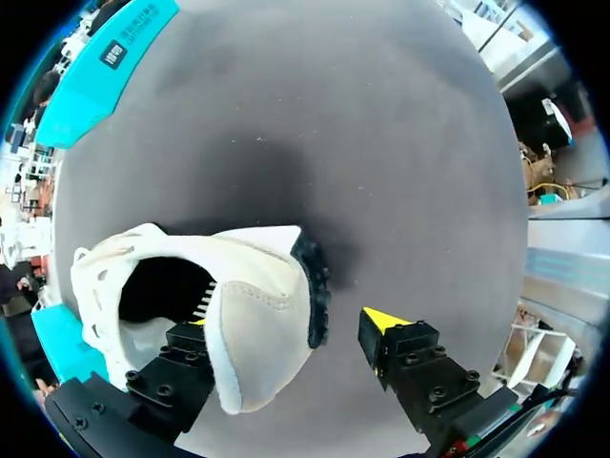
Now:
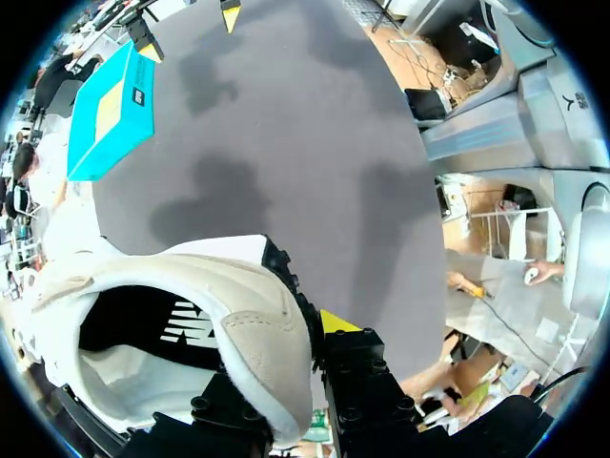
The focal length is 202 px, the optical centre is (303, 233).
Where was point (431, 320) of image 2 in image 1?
out of view
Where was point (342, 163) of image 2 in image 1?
[391, 304]
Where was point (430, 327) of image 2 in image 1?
out of view
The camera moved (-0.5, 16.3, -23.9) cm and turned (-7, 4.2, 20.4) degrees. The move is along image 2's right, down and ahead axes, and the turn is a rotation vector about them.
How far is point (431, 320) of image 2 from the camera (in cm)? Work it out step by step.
In image 1: out of view, so can't triangulate
Estimated depth: about 48.3 cm
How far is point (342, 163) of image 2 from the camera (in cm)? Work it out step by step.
In image 1: (391, 304)
Lens distortion: too large to triangulate
Estimated depth: about 40.7 cm
